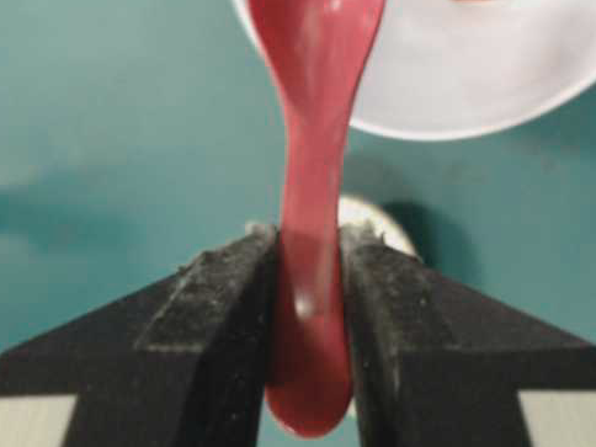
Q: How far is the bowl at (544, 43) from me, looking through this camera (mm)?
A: approx. 268 millimeters
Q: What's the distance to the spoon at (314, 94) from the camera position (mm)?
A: approx. 169 millimeters
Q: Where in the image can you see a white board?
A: No white board in view, so I can't say.
